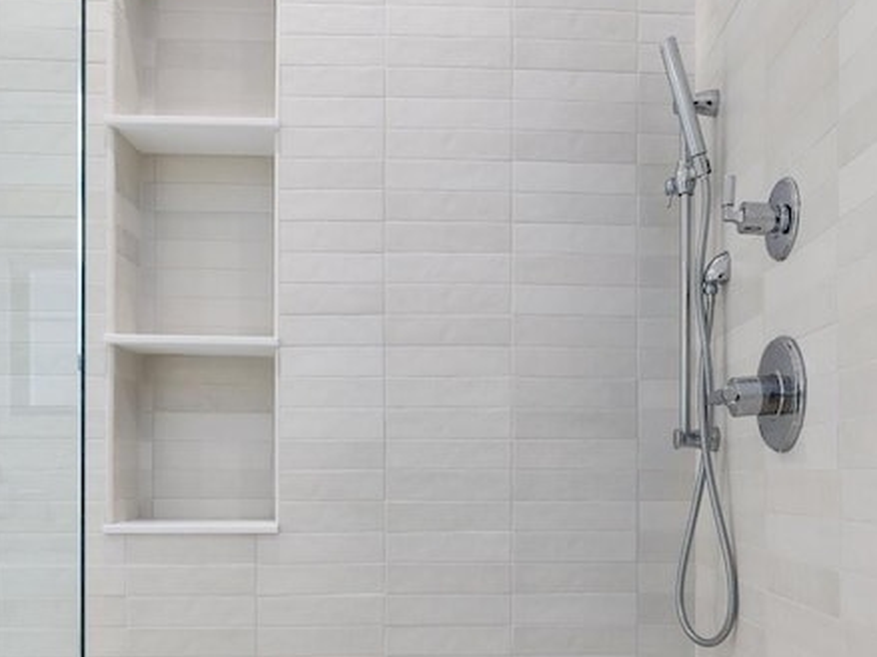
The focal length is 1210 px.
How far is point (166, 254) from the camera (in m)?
2.310
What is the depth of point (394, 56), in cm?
221.1
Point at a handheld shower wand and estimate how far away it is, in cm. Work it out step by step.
Location: (696, 332)
Edges: (672, 44), (714, 644)
Apparent size = sqrt((714 - 672)^2 + (644 - 44)^2) = 601 px
Actual size: about 98.3 cm
Depth = focal length * actual size / apparent size = 1210 * 98.3 / 601 = 197.9 cm
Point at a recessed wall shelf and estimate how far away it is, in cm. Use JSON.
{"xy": [196, 232], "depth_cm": 231.3}
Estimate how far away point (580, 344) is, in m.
2.241
